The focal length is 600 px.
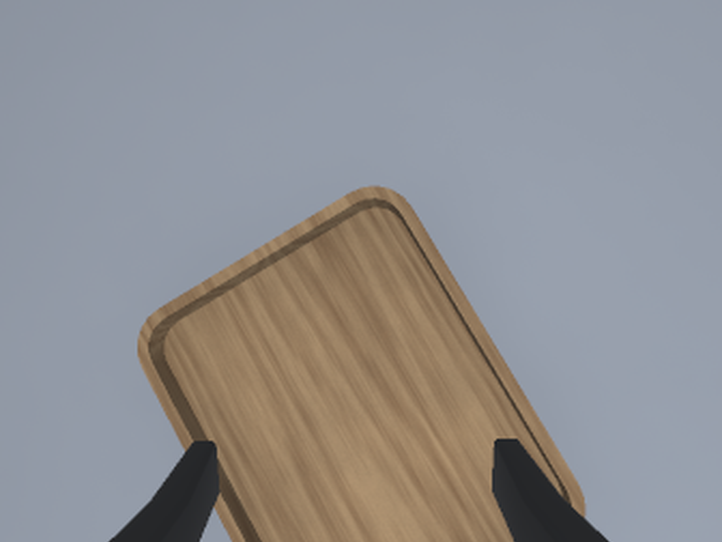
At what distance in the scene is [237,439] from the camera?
0.673 feet

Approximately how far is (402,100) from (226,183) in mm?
71

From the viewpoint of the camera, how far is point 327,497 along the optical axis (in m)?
0.20

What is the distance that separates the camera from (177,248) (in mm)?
220

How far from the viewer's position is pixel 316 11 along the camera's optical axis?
228mm

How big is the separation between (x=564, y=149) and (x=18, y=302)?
0.21 m

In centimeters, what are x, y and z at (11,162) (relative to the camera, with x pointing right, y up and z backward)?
(-13.6, 4.2, -23.2)

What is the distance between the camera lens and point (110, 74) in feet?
0.76

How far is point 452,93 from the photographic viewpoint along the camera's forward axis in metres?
0.22

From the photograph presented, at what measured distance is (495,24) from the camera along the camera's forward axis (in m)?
0.22

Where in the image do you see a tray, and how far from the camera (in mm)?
(349, 424), 202 mm

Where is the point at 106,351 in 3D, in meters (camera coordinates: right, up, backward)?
(-0.095, -0.030, -0.218)

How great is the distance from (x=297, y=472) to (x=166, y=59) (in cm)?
16.1

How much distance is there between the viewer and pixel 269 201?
0.22m
